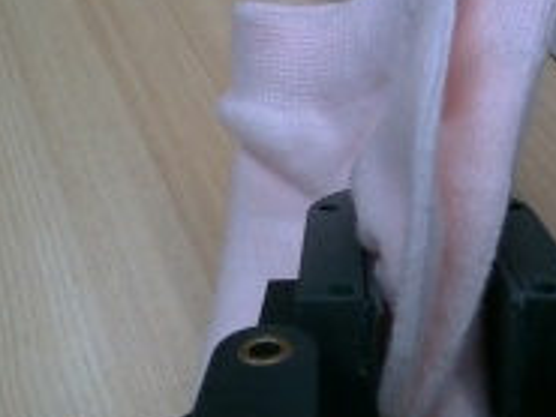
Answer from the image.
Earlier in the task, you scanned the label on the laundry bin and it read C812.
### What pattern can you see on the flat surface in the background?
Wood grain lines

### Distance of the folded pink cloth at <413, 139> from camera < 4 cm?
no

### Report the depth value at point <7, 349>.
17.2 cm

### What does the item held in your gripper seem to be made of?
Soft knitted fabric

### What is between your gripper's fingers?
Part of the pale pink fabric item

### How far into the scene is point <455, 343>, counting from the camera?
7.7 cm

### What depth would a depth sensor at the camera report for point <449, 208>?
7.9 cm

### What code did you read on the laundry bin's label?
C812

